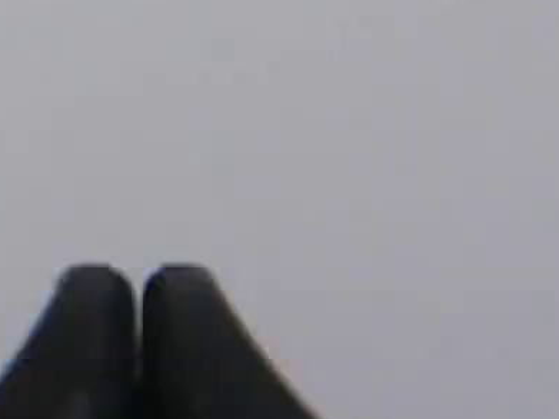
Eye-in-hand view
<question>Give the depth of pixel (x=425, y=413) relative to the camera. Round it.</question>
<answer>Pixel (x=425, y=413) sits 11 in from the camera.</answer>
<question>Compute the depth of pixel (x=263, y=301) in camera coordinates. Round it.</question>
<answer>In camera coordinates, pixel (x=263, y=301) has a depth of 11 in.</answer>
<question>How far does pixel (x=438, y=392) lie from the point of view of this shot? Round it.</question>
<answer>The depth of pixel (x=438, y=392) is 11 in.</answer>
